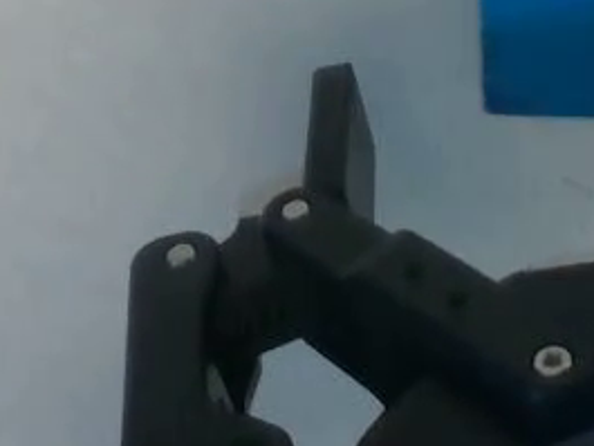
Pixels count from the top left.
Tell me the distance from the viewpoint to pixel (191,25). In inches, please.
Close to 12.8 in.

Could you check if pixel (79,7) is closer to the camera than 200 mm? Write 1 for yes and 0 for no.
0

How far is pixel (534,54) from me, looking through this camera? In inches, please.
10.0 in, roughly.

